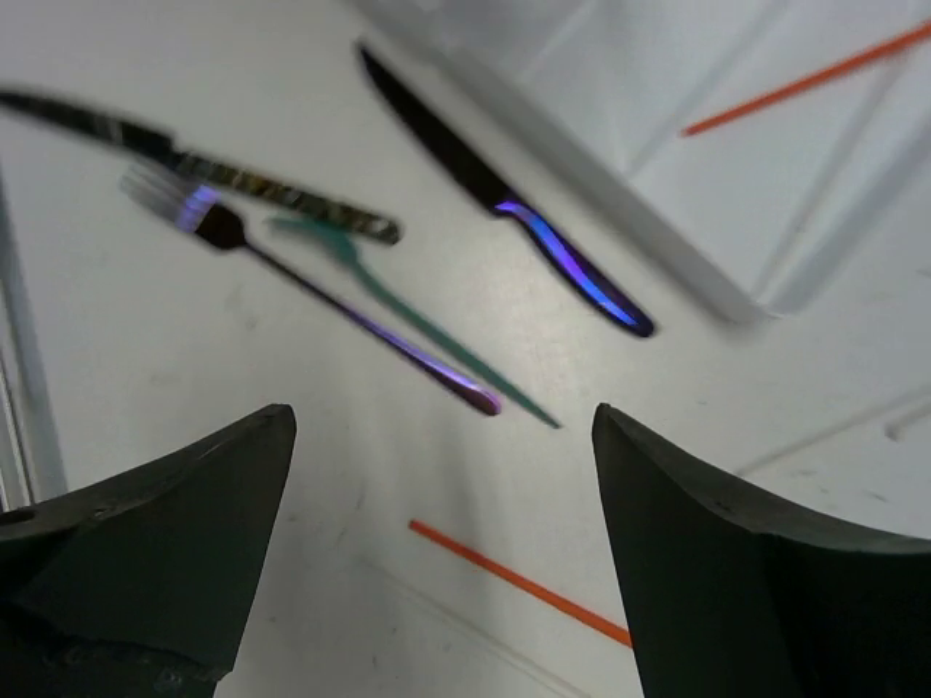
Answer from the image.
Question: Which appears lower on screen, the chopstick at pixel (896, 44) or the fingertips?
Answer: the fingertips

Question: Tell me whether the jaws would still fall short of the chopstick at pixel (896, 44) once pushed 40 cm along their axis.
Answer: nope

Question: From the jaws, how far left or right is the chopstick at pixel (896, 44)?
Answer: right 23.7 cm

